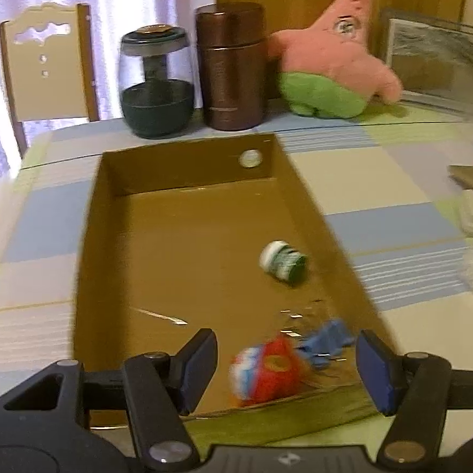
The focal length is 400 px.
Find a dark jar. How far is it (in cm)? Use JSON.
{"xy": [156, 87], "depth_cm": 55.2}
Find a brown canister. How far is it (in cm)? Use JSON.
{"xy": [230, 65], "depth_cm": 55.1}
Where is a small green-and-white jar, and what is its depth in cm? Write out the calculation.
Pixel: (283, 263)
Endpoints: (263, 250), (306, 276)
Apparent size = sqrt((306 - 263)^2 + (276 - 250)^2) = 50 px
Real size: about 4.8 cm
Distance from the camera = focal length * real size / apparent size = 400 * 4.8 / 50 = 38.4 cm
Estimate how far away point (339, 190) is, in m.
0.491
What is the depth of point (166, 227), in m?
0.426
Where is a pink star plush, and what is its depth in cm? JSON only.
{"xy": [337, 59], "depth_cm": 56.4}
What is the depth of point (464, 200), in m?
0.442
